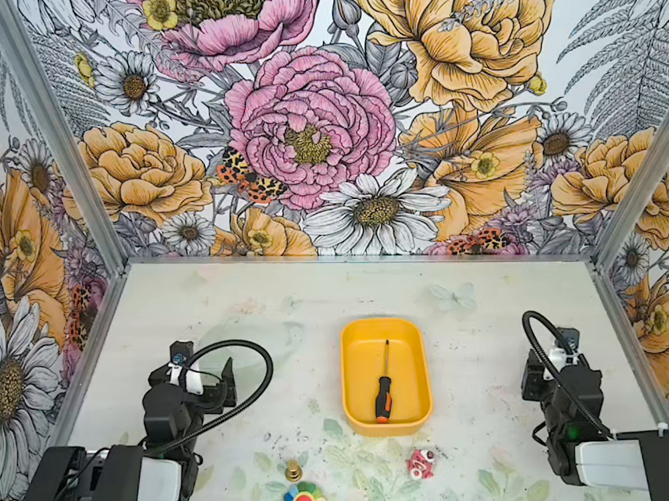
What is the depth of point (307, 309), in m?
1.14
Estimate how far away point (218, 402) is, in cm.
84.8
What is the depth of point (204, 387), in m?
0.83
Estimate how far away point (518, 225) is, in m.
1.21
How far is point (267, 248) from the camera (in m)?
1.27
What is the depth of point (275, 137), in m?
1.03
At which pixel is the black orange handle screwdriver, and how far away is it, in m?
(385, 406), 0.951 m
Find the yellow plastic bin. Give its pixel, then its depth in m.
(373, 347), 1.082 m
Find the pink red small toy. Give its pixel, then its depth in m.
(419, 463), 0.864 m
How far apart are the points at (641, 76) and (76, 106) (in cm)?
106.2
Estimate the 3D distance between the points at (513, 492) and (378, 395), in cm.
29.1
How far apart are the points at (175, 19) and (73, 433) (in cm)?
76.1
